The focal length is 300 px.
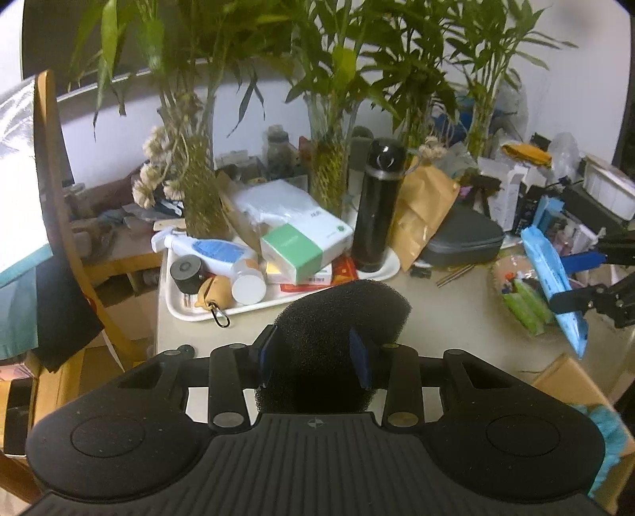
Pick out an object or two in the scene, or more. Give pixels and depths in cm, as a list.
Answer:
- tabletop (449, 314): 47.8 cm

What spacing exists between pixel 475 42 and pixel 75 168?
4.475ft

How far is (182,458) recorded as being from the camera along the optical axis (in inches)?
1.75

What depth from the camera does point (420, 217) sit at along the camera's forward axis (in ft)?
1.756

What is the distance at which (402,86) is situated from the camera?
1.721 feet

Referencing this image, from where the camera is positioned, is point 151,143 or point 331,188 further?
point 331,188

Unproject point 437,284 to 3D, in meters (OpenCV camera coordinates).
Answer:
(0.239, 0.039, 0.534)

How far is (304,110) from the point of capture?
94.8 cm

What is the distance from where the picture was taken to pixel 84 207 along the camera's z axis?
747 mm

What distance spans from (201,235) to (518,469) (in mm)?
577

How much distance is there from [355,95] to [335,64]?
109 mm

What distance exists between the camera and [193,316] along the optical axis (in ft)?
1.387

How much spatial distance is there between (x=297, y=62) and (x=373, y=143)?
0.781 ft

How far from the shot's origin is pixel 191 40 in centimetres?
30.9

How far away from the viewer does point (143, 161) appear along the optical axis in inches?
34.55

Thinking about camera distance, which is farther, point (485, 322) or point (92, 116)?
point (92, 116)

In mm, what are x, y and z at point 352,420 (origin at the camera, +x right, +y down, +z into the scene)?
(9, 36, 61)

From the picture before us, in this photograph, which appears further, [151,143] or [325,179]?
[325,179]
